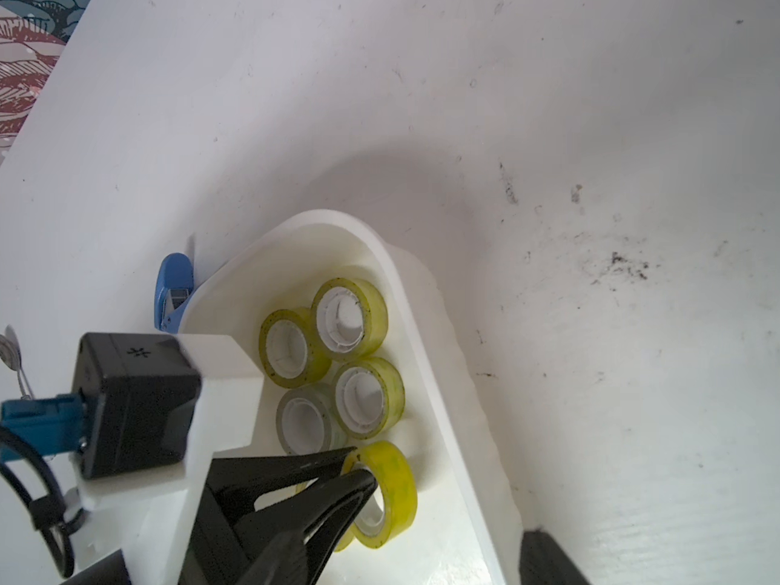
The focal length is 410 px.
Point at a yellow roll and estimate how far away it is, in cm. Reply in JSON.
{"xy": [295, 363], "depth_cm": 27.0}
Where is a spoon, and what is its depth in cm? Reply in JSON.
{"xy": [5, 347], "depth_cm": 51.8}
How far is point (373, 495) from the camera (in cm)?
21.7
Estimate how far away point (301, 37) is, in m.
0.268
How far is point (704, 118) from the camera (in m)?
0.166
